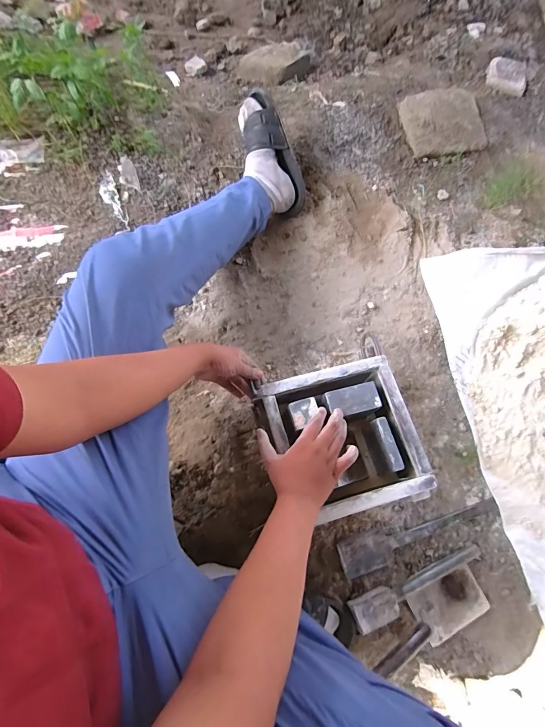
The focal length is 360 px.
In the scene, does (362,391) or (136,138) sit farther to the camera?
(136,138)

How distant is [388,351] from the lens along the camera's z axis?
0.795 m

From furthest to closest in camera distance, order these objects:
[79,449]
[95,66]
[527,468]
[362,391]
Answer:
[95,66] > [527,468] > [362,391] > [79,449]

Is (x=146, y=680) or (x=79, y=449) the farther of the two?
(x=79, y=449)

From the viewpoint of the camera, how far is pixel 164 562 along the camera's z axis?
0.401 m

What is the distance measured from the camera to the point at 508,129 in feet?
3.151

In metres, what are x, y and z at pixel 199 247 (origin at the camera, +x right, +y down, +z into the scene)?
(-0.136, -0.217, 0.667)

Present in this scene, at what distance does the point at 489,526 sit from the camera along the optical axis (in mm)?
686

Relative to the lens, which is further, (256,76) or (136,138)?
(256,76)

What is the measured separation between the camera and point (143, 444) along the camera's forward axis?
47.3cm

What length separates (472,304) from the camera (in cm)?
80.3

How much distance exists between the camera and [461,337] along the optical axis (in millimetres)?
787

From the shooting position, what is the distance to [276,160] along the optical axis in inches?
32.96

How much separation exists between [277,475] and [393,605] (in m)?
0.304

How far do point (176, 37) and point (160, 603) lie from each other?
1.899 meters

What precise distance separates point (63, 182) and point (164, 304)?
0.553m

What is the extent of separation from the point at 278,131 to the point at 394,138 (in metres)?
0.368

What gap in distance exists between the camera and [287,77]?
1217mm

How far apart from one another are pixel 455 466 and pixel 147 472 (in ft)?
1.938

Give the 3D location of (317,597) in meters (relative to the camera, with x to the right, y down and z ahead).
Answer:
(0.077, 0.402, 0.611)

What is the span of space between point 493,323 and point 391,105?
0.700 metres

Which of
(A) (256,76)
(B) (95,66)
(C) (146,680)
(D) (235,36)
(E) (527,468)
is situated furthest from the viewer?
(D) (235,36)

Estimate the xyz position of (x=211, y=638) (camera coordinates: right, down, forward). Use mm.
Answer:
(-54, 243, 314)
